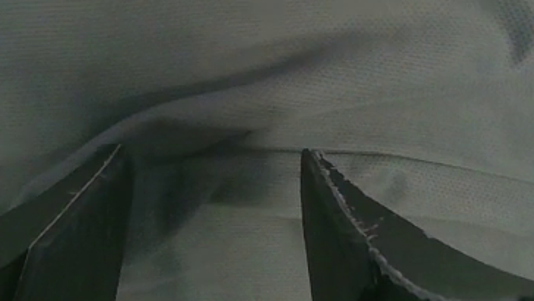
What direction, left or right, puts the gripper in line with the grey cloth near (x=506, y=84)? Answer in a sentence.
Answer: To reach the grey cloth near (x=506, y=84), the hand has to go right.
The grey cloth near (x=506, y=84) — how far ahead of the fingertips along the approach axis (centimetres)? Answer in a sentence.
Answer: The along-axis distance from the fingertips to the grey cloth near (x=506, y=84) works out to 3.6 centimetres.
